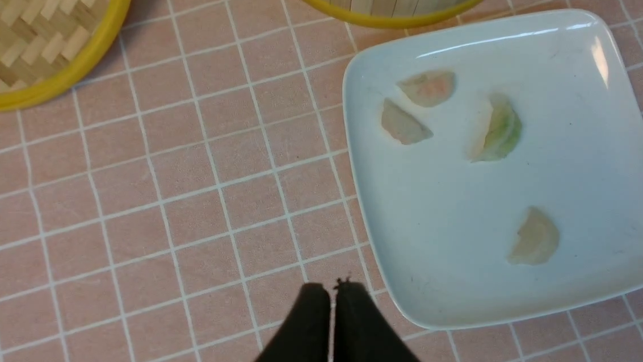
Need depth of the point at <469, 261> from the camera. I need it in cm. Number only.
40.3
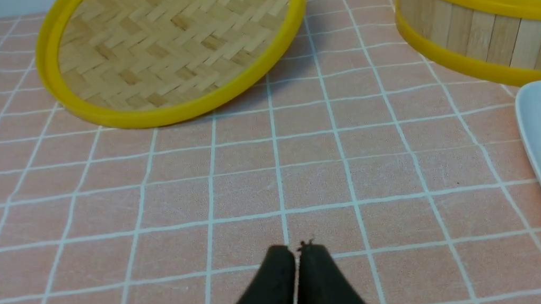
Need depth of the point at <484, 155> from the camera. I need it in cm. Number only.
32.8
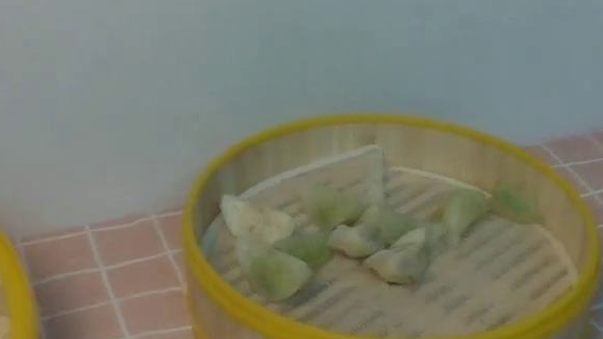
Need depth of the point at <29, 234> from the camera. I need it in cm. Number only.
67.8
